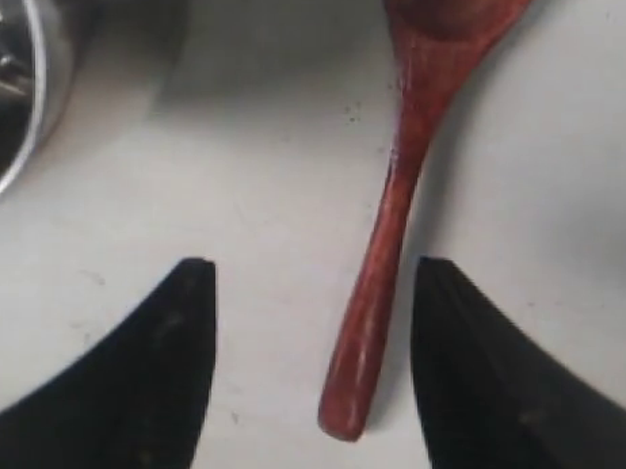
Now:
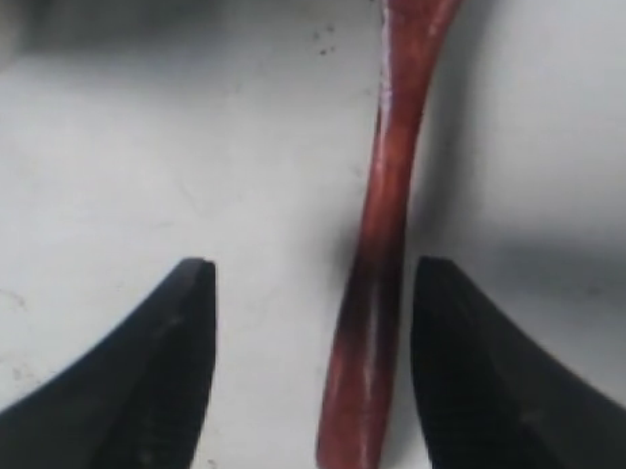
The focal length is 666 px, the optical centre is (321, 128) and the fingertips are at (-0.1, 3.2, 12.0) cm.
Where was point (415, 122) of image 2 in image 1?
[414, 178]
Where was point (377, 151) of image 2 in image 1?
[385, 195]
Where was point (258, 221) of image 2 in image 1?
[291, 238]
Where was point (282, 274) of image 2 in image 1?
[305, 278]
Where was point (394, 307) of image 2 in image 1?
[388, 306]
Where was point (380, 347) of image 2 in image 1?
[375, 335]
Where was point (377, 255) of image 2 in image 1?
[380, 269]
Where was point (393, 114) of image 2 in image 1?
[399, 171]
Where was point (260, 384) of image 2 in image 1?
[279, 358]
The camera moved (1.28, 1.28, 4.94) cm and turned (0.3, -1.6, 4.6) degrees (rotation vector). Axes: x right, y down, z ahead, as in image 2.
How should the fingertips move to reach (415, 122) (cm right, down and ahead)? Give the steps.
Match in image 1: (414, 178)
Lens distortion: small
Corrected for the turn = (414, 178) rotated by (-0.3, 1.6, -4.6) degrees = (437, 173)
Parallax in y = 173 - 122 = 51 px
Pixels from centre = 173 - 128 = 45 px
Depth = (focal length * move down - pixels from centre * move ahead) / parallax = (666 * 1.28 - 45 * 4.94) / 51 = (852.48 - 222.3) / 51 = 630.18 / 51 = 12.4 cm
Right of the camera = (x - centre x) * depth / focal length = (415 - 321) * 12.4 / 666 = 1.8 cm
Down from the camera = (y - centre y) * depth / focal length = (122 - 128) * 12.4 / 666 = -0.1 cm
From the fingertips = (right, down, depth) - fingertips = (1.8, -0.1, 12.4) - (-0.1, 3.2, 12.0) = (1.9, -3.3, 0.4) cm
If I closed now, would that point be between the fingertips? no
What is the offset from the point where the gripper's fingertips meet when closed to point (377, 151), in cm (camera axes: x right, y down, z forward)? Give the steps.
Match in image 1: (385, 195)
Lens distortion: small
Corrected for the turn = (385, 195) rotated by (-0.3, 1.6, -4.6) degrees = (409, 193)
Parallax in y = 193 - 151 = 42 px
Pixels from centre = 193 - 128 = 65 px
Depth = (focal length * move down - pixels from centre * move ahead) / parallax = (666 * 1.28 - 65 * 4.94) / 42 = (852.48 - 321.1) / 42 = 531.38 / 42 = 12.7 cm
Right of the camera = (x - centre x) * depth / focal length = (377 - 321) * 12.7 / 666 = 1.1 cm
Down from the camera = (y - centre y) * depth / focal length = (151 - 128) * 12.7 / 666 = 0.4 cm
From the fingertips = (right, down, depth) - fingertips = (1.1, 0.4, 12.7) - (-0.1, 3.2, 12.0) = (1.2, -2.8, 0.7) cm
If I closed now, would that point be between the fingertips? no
